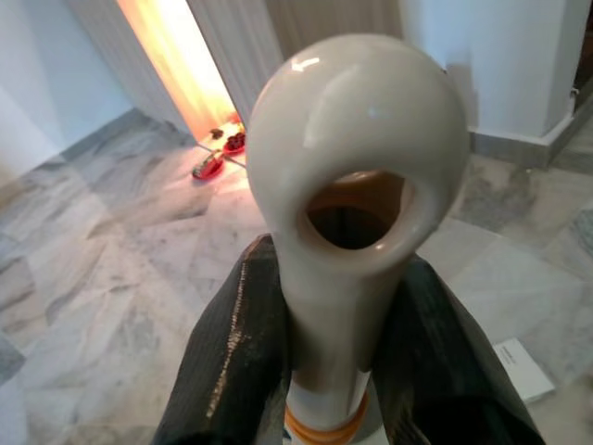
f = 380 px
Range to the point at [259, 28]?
~38.3 inches
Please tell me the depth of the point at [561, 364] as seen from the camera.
~31.6 inches
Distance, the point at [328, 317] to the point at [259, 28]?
~41.3 inches
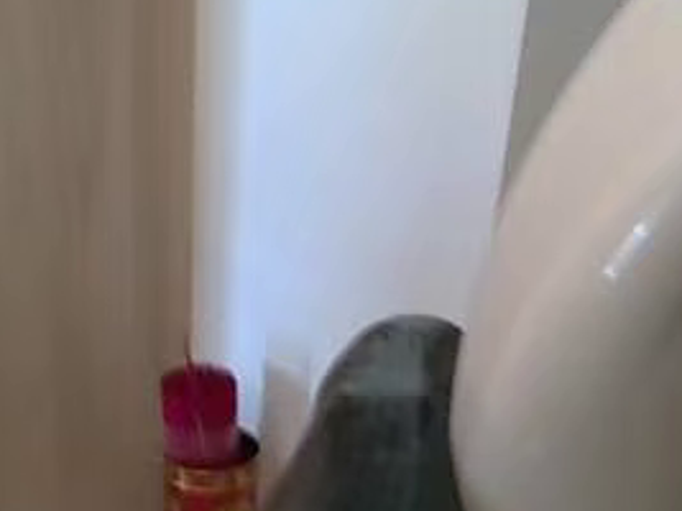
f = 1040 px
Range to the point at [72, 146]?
~44.1 inches
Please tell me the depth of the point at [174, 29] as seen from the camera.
~45.9 inches
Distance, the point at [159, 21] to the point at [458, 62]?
~15.6 inches
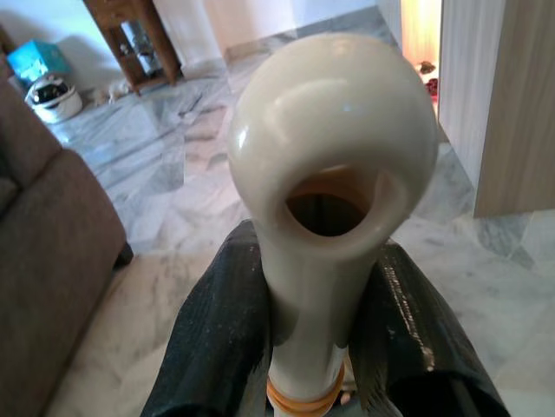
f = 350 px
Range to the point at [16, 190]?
~33.4 inches
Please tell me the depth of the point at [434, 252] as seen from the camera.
~37.6 inches
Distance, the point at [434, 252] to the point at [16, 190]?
~42.2 inches
